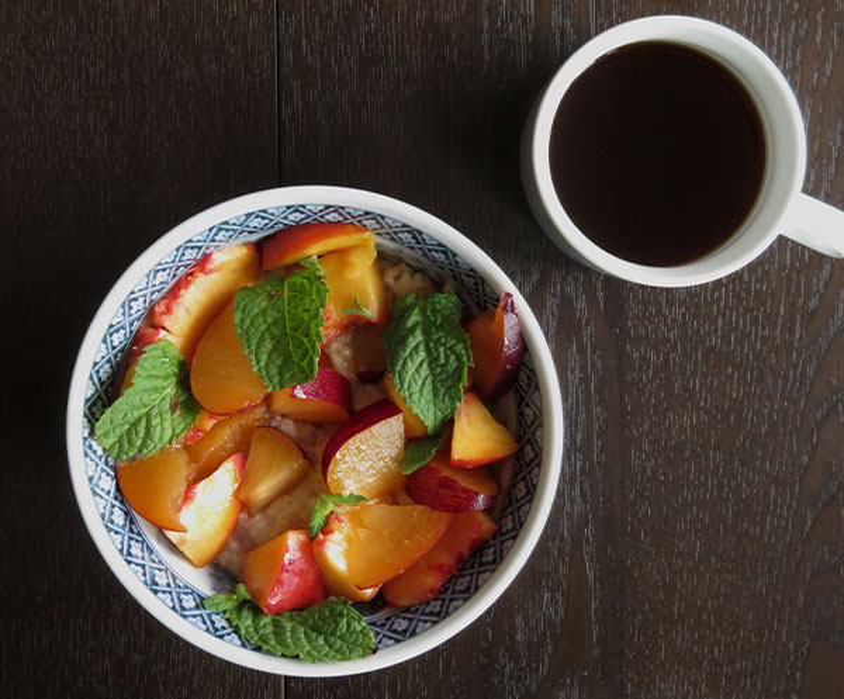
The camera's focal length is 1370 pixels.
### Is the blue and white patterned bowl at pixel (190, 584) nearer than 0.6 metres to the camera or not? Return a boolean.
True

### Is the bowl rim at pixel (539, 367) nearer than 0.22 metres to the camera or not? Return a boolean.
False

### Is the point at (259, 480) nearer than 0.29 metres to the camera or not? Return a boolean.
False

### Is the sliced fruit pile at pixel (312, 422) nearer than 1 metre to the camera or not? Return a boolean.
True

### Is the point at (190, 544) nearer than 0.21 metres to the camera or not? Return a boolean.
False

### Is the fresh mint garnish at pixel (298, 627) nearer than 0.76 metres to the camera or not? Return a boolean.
True

